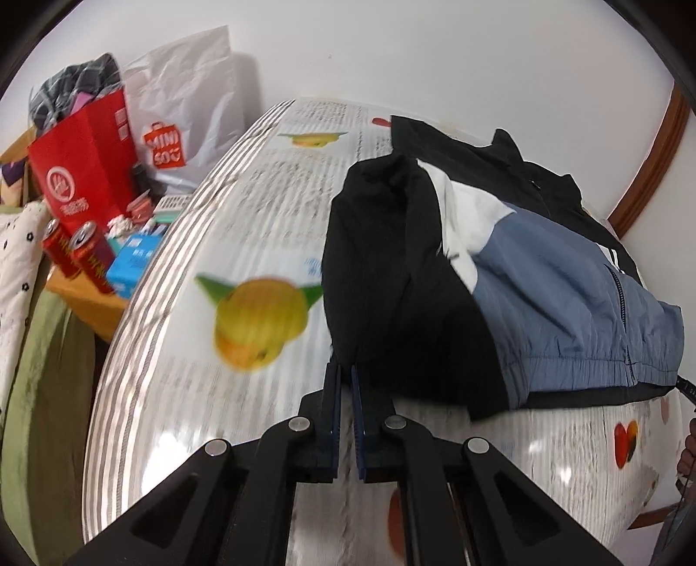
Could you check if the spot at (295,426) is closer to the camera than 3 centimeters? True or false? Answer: False
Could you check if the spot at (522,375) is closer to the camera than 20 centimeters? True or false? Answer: True
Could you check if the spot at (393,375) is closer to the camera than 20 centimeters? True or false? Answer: True
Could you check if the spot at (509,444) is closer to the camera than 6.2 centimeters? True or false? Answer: False
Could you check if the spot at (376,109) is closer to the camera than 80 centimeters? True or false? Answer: True
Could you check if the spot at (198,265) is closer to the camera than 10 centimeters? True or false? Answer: False
